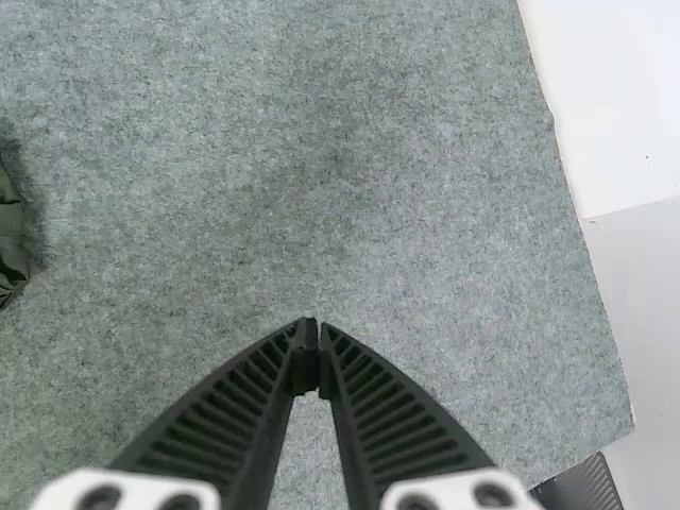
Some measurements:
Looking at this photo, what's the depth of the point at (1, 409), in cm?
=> 27cm.
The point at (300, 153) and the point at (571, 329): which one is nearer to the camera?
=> The point at (300, 153).
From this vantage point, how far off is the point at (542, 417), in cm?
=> 41cm.
